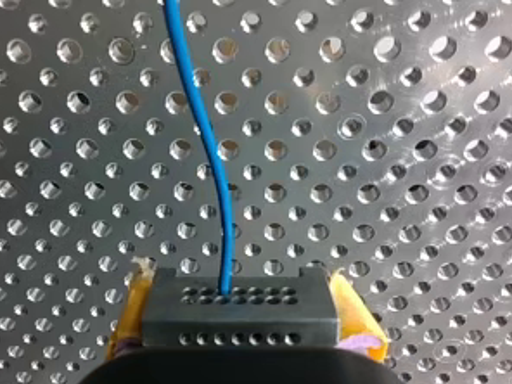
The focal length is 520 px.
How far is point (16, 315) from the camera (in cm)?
27.5
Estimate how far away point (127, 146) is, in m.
0.223
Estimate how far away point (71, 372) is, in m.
0.295
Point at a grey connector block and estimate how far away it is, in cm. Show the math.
Location: (275, 313)
Endpoints: (146, 307), (334, 307)
Size in the image = 334 - 146 = 188 px
Actual size ~ 4.3 cm
Distance from the camera = focal length * actual size / size in the image = 520 * 4.3 / 188 = 11.9 cm
